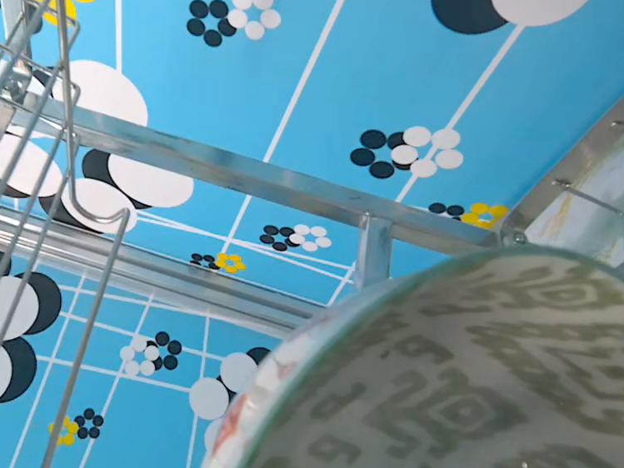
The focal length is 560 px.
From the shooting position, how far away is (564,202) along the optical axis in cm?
43.0

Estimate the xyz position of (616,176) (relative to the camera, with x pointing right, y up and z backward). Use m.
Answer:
(0.171, 0.029, -0.389)

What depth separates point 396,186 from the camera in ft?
1.71

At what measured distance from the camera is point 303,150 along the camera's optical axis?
1.639ft

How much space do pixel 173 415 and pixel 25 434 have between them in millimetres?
167

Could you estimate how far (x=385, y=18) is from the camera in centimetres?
40.1

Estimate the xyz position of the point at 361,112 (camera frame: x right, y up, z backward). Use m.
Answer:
(0.032, 0.086, -0.462)

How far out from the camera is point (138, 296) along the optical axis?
66.2 cm

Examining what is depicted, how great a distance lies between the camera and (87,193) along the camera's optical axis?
1.917 feet

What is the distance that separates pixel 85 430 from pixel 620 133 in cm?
52.5

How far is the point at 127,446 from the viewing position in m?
0.58

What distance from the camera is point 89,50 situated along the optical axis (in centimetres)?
43.6

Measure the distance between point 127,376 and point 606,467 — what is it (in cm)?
54.6

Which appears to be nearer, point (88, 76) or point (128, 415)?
point (88, 76)

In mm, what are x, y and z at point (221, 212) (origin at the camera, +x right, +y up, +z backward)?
(-97, 21, -581)

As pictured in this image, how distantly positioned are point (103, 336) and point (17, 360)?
0.340ft

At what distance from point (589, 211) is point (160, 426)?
1.450 feet

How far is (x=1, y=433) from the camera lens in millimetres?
536
